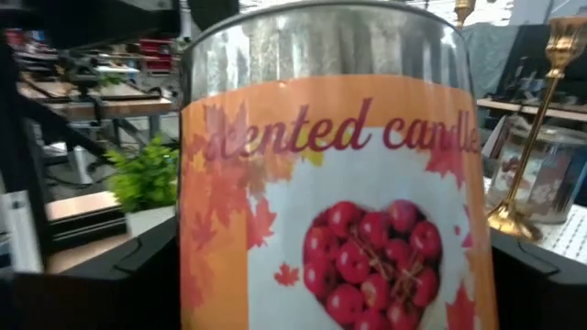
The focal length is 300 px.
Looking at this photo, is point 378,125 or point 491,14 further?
point 491,14

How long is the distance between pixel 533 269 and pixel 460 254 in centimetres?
1.4

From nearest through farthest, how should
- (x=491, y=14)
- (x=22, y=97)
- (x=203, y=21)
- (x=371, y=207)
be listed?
(x=371, y=207), (x=203, y=21), (x=22, y=97), (x=491, y=14)

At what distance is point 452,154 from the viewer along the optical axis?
66 mm

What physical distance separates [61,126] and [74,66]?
135.9 centimetres

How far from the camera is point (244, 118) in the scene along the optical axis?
0.210 ft

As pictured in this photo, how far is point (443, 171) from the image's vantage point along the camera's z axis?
2.51 inches

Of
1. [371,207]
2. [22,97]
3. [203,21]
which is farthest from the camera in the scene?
[22,97]

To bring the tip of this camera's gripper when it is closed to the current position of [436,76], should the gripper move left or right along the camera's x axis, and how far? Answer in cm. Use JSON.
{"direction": "right", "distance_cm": 2.2}

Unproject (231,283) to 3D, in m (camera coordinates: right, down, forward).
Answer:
(-0.012, 0.025, 0.060)

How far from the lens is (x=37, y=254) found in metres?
0.379

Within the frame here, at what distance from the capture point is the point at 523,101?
2.827m

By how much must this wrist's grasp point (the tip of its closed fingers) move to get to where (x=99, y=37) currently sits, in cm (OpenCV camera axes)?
(-15.7, -11.4, 11.5)

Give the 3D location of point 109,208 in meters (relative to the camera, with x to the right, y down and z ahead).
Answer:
(-0.330, 0.083, 0.534)

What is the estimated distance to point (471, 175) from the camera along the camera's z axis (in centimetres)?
6.9

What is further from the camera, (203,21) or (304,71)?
(203,21)

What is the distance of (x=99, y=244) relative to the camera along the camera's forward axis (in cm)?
46.8

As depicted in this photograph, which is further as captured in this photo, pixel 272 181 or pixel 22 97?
pixel 22 97

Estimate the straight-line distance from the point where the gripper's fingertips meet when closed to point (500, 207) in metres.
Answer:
0.288

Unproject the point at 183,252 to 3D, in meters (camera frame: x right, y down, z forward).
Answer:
(-0.024, 0.020, 0.066)

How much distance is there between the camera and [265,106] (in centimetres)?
6.3

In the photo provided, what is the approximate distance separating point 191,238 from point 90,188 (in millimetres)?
2276

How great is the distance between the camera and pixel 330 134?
6.1 centimetres

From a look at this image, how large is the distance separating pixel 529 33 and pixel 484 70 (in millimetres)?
553

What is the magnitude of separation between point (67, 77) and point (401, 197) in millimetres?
1865

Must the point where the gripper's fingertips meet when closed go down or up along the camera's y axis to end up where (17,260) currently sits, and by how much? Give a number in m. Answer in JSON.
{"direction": "down", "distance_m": 0.103}

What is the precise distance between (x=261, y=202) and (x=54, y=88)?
2021 millimetres
